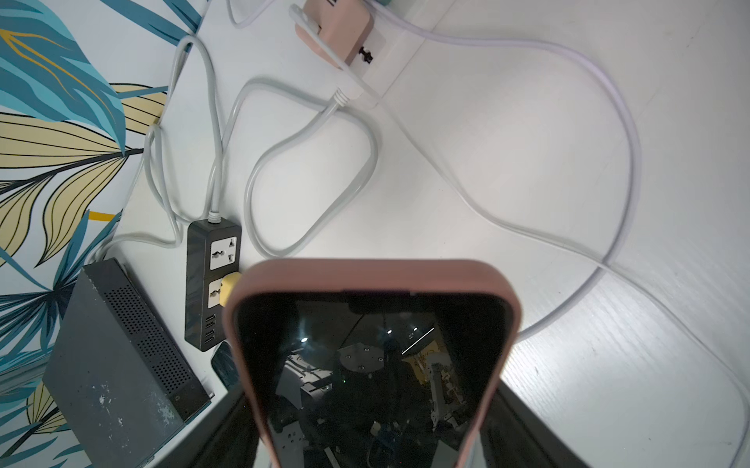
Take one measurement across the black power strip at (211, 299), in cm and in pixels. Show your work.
Actual size ≈ 16.1 cm
Endpoints: (210, 348), (214, 223)
Size in pixels = √((214 − 210)² + (348 − 223)²) = 125 px
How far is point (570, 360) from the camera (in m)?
0.205
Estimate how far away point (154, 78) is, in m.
0.350
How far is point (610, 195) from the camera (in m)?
0.180
